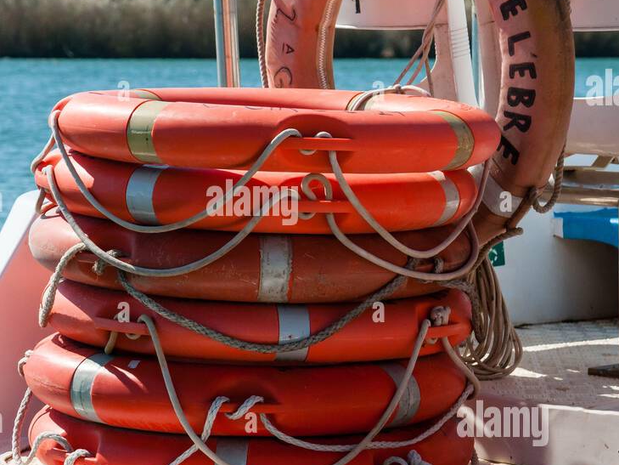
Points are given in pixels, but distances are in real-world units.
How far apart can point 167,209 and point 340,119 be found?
1.22 feet

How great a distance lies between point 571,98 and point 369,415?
0.87m

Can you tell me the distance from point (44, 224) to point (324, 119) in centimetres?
70

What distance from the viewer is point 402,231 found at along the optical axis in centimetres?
294

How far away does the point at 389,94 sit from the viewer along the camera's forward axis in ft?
10.9

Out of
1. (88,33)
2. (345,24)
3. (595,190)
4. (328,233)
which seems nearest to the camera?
(328,233)

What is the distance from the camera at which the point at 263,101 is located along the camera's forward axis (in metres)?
3.30

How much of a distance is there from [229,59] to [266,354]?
1480 millimetres

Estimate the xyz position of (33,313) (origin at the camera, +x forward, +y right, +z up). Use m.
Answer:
(3.57, -0.67, -0.20)

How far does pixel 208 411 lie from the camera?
280 cm

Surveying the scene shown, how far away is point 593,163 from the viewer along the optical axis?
409 centimetres

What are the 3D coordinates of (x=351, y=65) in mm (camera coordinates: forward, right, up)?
(45683, 1281, 5163)

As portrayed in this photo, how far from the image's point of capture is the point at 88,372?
115 inches

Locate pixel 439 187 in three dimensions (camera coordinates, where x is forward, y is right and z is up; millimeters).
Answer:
(2943, 258, 89)

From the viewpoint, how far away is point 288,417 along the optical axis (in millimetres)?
2826

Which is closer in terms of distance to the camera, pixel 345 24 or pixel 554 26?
pixel 554 26

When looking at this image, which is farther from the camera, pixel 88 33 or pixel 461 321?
pixel 88 33

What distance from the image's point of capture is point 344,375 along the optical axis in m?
2.88

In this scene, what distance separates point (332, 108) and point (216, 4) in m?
0.94

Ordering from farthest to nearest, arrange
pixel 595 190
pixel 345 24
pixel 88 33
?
pixel 88 33, pixel 345 24, pixel 595 190

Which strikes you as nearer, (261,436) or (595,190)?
(261,436)

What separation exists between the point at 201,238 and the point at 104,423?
1.48 feet

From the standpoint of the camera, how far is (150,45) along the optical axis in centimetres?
4673
